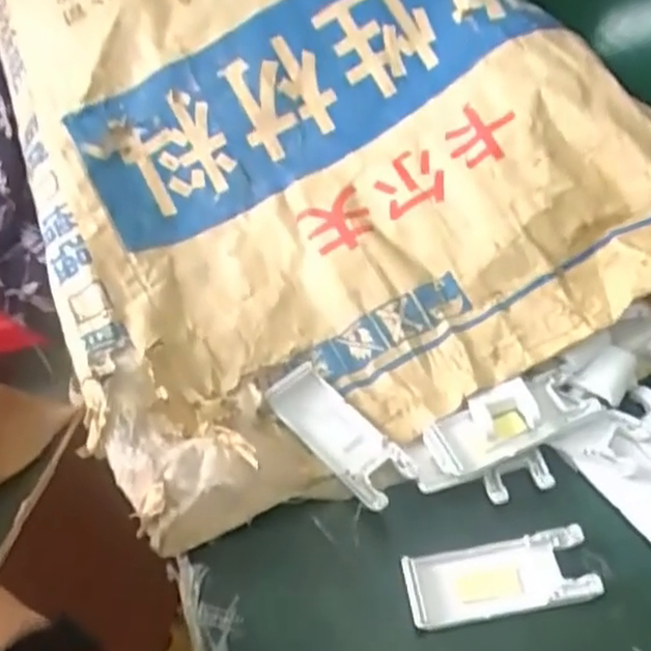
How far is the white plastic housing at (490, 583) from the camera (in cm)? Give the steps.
Edge pixels: (411, 614), (601, 577)
Physical span ~ 10.7 cm
Span in pixels = sqrt((601 - 411)**2 + (614 - 577)**2) = 194 px
Focal length ~ 740 px
Depth = focal length * physical span / span in pixels = 740 * 10.7 / 194 = 40.8 cm
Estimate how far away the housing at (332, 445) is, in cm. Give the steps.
Edge pixels: (271, 386), (388, 505)
Physical span ~ 10.5 cm
Span in pixels = sqrt((388 - 271)**2 + (505 - 386)**2) = 167 px
Depth = focal length * physical span / span in pixels = 740 * 10.5 / 167 = 46.5 cm
